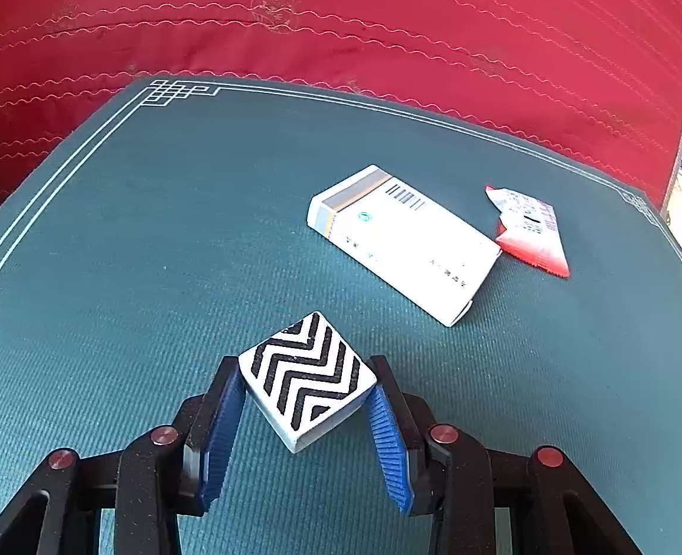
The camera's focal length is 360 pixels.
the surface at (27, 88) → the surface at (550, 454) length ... 69 cm.
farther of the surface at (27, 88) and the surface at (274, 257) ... The surface at (27, 88).
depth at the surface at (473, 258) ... 19 cm.
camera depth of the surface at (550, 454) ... 7 cm.
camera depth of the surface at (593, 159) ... 55 cm.
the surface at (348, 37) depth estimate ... 42 cm.
